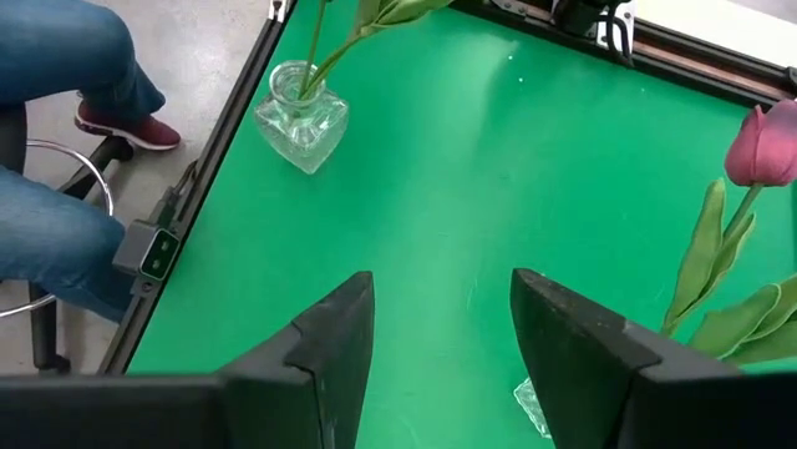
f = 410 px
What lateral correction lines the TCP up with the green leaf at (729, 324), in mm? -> 177 mm to the right
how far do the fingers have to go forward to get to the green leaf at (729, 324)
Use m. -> around 0.096 m
